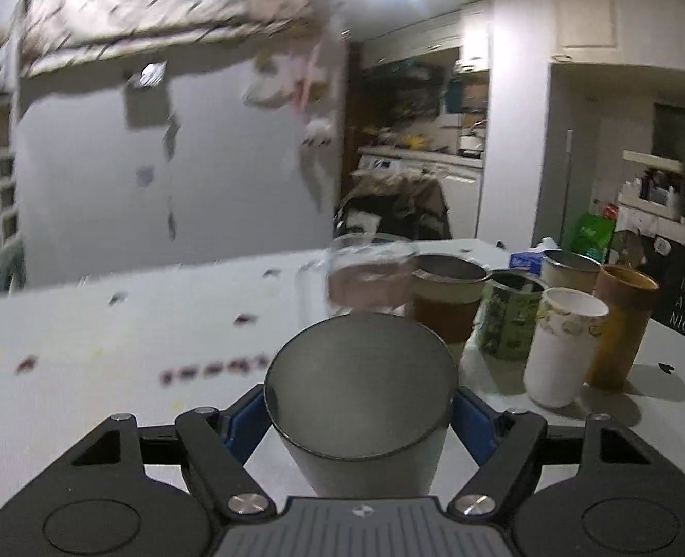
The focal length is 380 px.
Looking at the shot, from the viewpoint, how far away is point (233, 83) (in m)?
1.09

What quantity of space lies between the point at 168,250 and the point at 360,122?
2712 millimetres

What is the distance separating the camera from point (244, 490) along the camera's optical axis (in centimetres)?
6.4

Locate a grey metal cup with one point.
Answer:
(360, 401)

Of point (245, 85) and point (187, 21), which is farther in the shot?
point (245, 85)

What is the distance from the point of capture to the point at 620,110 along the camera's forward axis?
1.56m

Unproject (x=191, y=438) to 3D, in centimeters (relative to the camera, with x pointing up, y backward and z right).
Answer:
(-3.8, -8.3, -3.7)

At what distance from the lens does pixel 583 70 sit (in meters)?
1.37

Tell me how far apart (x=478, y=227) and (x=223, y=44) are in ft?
5.49

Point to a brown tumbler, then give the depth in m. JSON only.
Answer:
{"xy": [620, 326], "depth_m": 0.305}

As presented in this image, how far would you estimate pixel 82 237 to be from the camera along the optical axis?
103.6 cm

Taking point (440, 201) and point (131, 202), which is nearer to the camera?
point (131, 202)

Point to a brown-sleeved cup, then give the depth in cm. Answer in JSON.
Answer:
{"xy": [448, 300], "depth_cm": 33.5}

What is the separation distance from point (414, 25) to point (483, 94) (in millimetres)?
800

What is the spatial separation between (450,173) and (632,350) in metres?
2.19

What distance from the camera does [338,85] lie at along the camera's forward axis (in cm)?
123.1

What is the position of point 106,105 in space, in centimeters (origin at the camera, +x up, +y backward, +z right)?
(54.3, -94.1, -73.0)

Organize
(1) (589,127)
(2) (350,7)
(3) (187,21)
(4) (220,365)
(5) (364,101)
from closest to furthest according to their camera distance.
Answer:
(4) (220,365)
(3) (187,21)
(1) (589,127)
(2) (350,7)
(5) (364,101)

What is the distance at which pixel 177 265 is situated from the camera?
1.21 meters

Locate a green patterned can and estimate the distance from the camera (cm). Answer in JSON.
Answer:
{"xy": [512, 321], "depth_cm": 37.6}

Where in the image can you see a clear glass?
[371, 277]

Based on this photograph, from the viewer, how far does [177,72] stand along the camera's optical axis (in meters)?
1.00

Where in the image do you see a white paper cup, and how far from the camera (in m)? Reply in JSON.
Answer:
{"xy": [563, 347], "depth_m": 0.281}
